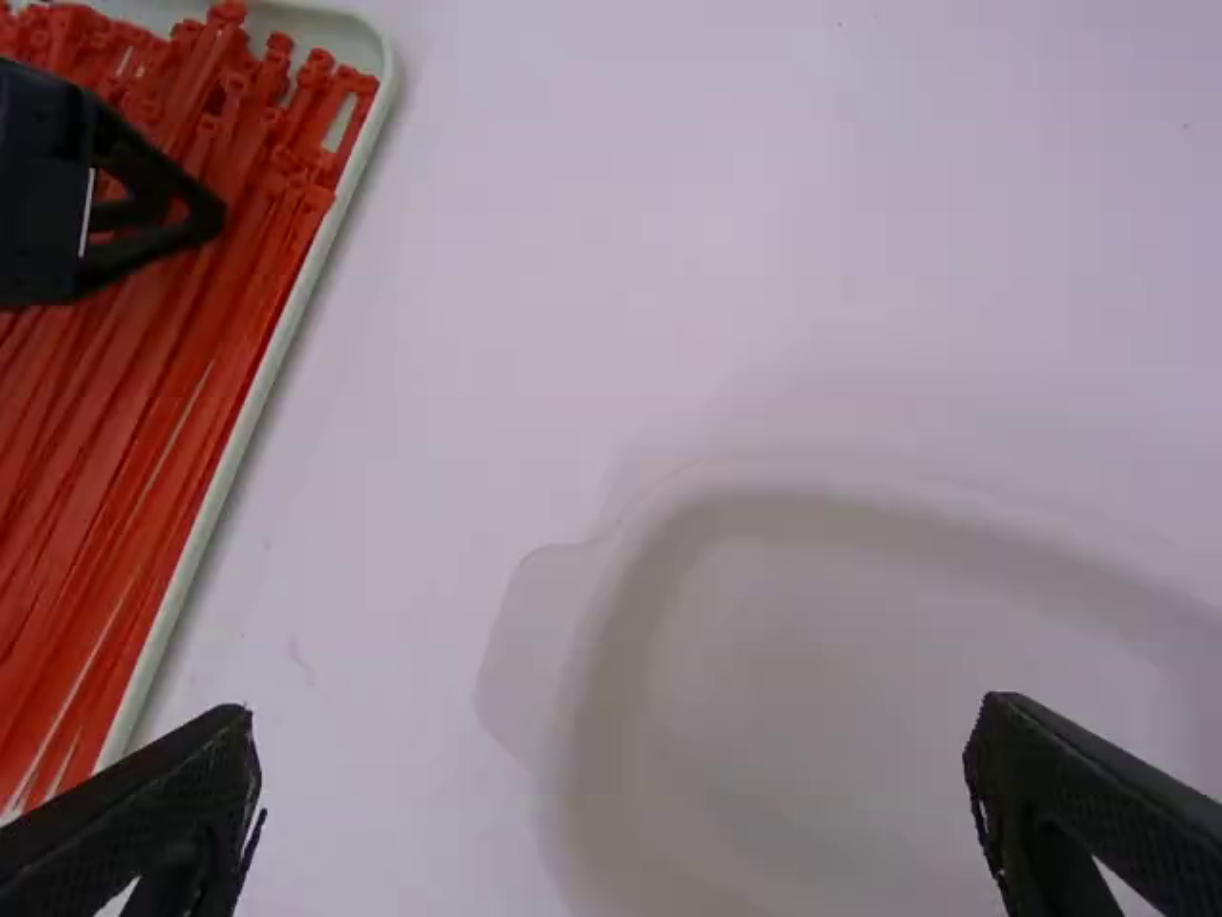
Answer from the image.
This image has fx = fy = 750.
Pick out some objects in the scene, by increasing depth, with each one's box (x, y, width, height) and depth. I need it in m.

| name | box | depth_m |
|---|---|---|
| white plastic tray | [477, 460, 745, 457] | 0.237 |
| red zip tie | [292, 65, 65, 92] | 0.307 |
| red zip tie | [327, 75, 53, 114] | 0.309 |
| red zip tie | [279, 48, 55, 95] | 0.310 |
| red zip tie | [216, 69, 36, 93] | 0.311 |
| red zip tie | [164, 0, 82, 151] | 0.314 |

